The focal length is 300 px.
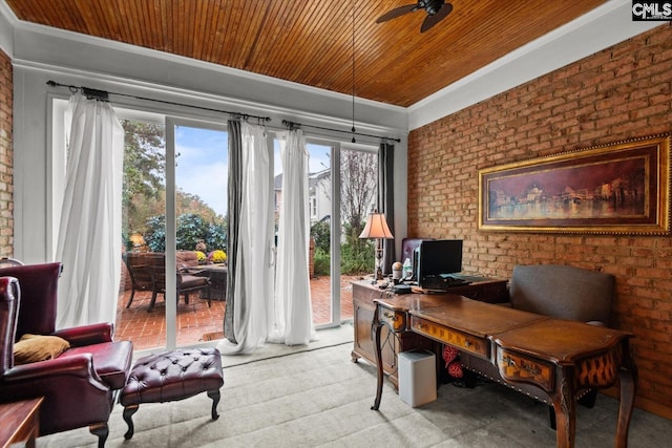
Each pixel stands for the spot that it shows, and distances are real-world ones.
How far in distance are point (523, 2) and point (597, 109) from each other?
1095 millimetres

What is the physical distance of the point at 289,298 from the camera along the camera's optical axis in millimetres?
3717

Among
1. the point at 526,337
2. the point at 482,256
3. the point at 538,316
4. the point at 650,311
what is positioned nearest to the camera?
the point at 526,337

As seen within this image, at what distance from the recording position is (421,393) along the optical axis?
237 cm

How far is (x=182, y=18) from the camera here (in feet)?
8.63

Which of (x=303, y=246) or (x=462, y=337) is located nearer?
(x=462, y=337)

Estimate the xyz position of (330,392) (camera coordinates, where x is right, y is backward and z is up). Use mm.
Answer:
(-49, -2594, -1442)

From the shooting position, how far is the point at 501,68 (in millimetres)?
3383

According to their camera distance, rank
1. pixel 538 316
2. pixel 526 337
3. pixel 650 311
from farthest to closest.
pixel 650 311 → pixel 538 316 → pixel 526 337

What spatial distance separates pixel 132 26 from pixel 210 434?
11.2 ft

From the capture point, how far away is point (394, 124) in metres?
4.64

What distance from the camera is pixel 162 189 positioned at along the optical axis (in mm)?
3342

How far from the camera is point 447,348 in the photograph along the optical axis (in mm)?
2705

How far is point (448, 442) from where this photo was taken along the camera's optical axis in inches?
77.3

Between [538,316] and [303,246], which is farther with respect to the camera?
[303,246]

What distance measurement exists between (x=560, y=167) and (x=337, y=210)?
8.33 feet

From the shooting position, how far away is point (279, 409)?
236 cm

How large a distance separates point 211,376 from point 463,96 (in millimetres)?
4030

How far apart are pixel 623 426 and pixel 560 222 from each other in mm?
1706

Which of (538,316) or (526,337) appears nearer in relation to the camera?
(526,337)

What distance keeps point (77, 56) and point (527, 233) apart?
15.5 ft

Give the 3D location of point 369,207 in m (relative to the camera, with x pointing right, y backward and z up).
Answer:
(0.50, -4.59, 0.25)

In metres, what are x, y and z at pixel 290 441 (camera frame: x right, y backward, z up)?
(-0.30, -2.00, -1.43)
